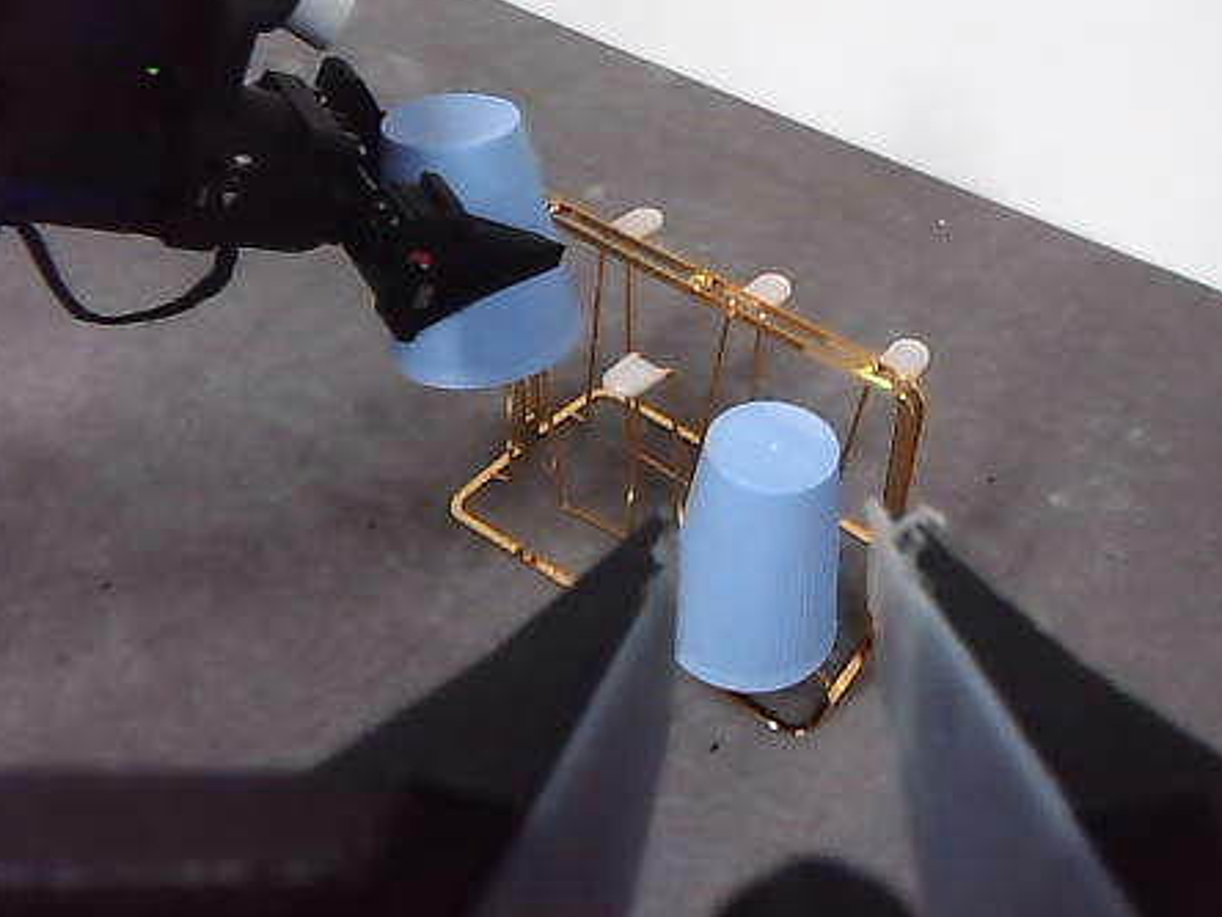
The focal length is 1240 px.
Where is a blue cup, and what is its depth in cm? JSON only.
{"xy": [760, 513], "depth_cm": 48.8}
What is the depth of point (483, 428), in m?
0.697
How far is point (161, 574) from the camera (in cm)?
59.3
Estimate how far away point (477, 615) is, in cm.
59.8
